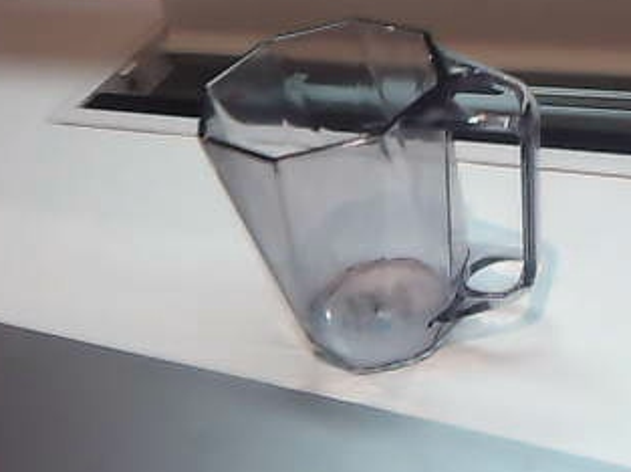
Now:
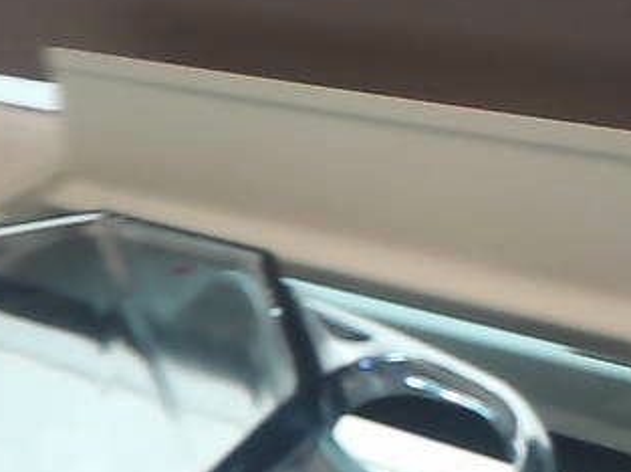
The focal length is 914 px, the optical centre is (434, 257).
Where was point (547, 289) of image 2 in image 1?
[494, 49]
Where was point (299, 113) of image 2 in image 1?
out of view
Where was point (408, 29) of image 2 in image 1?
out of view
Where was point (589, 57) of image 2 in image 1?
out of view
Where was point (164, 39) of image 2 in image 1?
out of view
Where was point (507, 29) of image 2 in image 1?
out of view
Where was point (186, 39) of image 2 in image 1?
out of view
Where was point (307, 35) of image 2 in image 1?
out of view
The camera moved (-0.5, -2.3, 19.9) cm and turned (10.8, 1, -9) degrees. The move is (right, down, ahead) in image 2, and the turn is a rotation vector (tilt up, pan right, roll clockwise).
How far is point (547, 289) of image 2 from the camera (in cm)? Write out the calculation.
In image 1: (494, 49)
Lens distortion: small
Without the rotation = (494, 49) rotated by (-10.8, -1, 9) degrees = (494, 235)
Disparity in y = 235 - 289 = -54 px
Pixels from centre = 235 - 257 = -22 px
Depth = (focal length * move down - pixels from centre * move ahead) / disparity = (914 * (-2.3) - (-22) * 19.9) / (-54) = (-2102.2 - (-437.8)) / (-54) = -1664.4 / (-54) = 30.8 cm
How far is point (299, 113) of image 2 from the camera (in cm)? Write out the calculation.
In image 1: out of view, so can't triangulate
Estimated depth ~ 32.6 cm
